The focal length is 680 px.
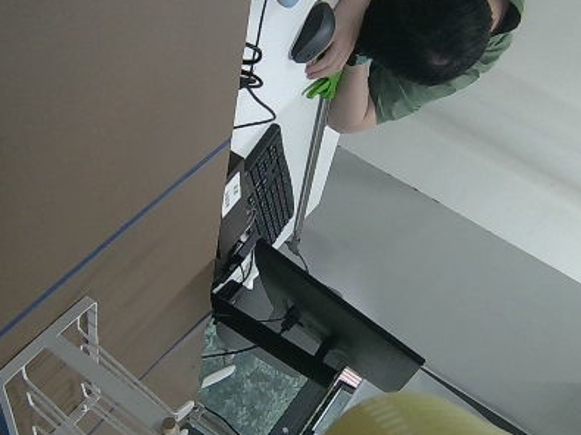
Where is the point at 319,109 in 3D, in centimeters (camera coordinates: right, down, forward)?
(6.2, -22.8, 145.3)

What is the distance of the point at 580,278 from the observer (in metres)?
2.300

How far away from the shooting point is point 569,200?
249.4 centimetres

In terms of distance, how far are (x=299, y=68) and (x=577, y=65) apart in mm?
1719

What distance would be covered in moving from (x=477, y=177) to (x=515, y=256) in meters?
0.326

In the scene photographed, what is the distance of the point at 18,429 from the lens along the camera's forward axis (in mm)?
757

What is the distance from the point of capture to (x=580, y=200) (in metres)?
2.497

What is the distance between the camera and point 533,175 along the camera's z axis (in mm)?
2543

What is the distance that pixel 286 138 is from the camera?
1360 mm

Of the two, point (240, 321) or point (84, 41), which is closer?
point (84, 41)

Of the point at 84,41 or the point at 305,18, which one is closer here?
the point at 84,41

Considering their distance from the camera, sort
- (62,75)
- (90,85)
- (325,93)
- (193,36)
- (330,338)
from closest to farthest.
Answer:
1. (62,75)
2. (90,85)
3. (193,36)
4. (330,338)
5. (325,93)

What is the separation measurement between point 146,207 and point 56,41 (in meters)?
0.287

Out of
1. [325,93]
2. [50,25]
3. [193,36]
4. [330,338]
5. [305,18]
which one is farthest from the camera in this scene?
[325,93]

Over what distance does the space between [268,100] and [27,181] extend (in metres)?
0.687

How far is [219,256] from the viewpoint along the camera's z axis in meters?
1.183

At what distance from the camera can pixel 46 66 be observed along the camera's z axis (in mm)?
493

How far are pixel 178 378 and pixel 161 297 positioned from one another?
0.340 metres

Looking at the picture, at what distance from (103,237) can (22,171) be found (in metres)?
0.181

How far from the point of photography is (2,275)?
58.0cm

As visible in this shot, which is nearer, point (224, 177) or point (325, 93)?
point (224, 177)

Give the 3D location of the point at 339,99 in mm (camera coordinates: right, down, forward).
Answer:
(102, -250, 1452)

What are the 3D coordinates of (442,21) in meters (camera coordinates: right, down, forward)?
(0.250, -0.325, 1.147)
